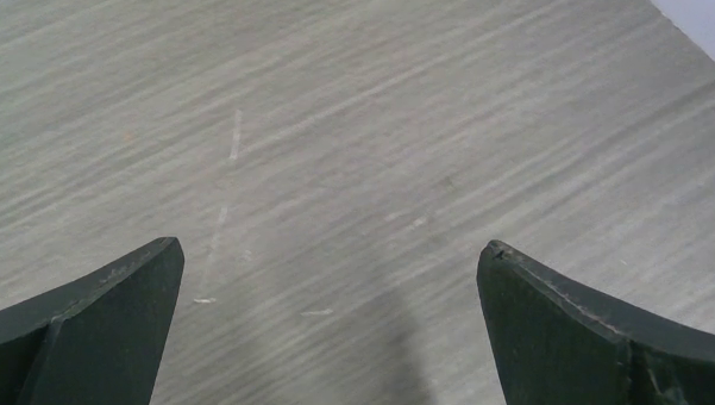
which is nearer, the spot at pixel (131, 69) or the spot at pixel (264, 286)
The spot at pixel (264, 286)
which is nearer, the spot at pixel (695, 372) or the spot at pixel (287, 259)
The spot at pixel (695, 372)
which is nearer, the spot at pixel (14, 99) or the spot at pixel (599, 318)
The spot at pixel (599, 318)
